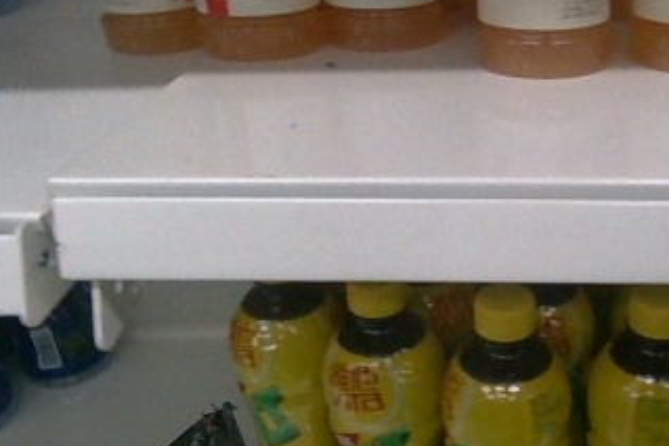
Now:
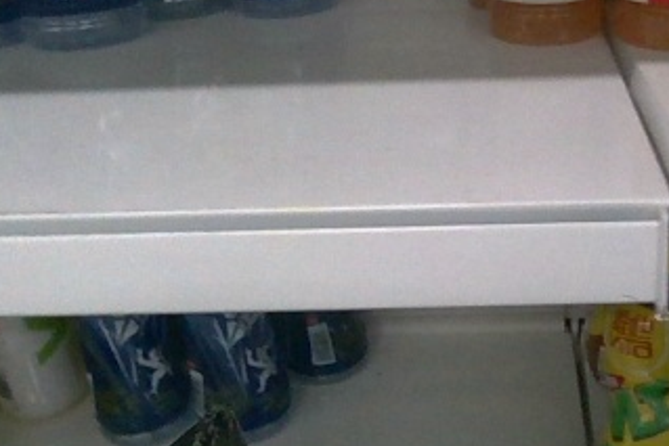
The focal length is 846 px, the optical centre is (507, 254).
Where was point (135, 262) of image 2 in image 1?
out of view
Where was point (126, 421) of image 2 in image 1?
out of view
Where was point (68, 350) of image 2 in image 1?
out of view
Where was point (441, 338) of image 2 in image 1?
[190, 344]
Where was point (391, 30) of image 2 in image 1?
[28, 38]
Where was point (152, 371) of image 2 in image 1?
out of view
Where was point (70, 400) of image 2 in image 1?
out of view
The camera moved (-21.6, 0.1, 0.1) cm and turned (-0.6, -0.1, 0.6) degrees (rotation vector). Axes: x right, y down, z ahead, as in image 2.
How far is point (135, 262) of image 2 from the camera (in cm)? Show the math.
Match in image 1: out of view, so can't triangulate
Depth: about 29.5 cm
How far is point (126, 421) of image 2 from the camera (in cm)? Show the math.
Match in image 1: out of view, so can't triangulate
Depth: about 60.9 cm
